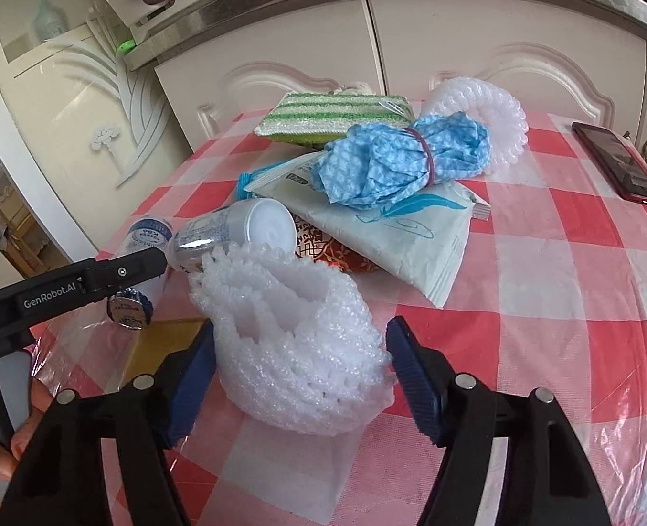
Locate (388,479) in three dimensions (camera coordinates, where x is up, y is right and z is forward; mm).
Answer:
(-90, 29, 95)

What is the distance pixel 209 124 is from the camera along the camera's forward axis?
47.2 cm

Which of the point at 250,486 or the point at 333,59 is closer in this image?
the point at 250,486

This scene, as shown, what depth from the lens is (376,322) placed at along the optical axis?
0.15 meters

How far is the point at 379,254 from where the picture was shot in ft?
0.45

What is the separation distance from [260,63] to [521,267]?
0.42 meters

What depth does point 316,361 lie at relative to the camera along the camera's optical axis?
0.09 m

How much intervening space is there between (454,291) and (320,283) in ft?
0.29

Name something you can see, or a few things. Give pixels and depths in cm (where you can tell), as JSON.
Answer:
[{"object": "red phone", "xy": [619, 166]}, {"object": "green striped sponge", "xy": [332, 118], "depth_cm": 21.0}, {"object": "white foam net", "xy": [299, 342]}, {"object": "white wrapper", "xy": [399, 232], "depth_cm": 14.2}, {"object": "blue crumpled cloth", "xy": [399, 161], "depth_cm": 13.3}]

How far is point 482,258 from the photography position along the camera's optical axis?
0.507 ft

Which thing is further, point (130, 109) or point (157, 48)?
point (130, 109)

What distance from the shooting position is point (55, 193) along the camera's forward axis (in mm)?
338

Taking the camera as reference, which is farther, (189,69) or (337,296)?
(189,69)

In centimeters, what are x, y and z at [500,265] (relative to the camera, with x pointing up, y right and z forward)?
(-0.3, 10.3, 14.8)

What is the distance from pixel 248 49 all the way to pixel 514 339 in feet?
1.52

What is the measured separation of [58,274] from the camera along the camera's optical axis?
8.9 centimetres

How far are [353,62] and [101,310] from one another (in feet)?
1.34

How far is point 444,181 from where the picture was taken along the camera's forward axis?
14.9cm
